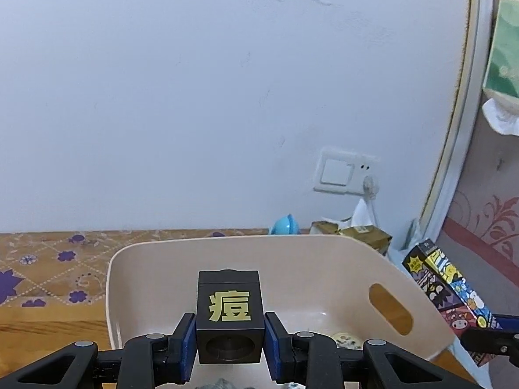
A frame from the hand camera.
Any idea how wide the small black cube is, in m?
about 0.028 m
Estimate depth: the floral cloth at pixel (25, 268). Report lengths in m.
about 0.411 m
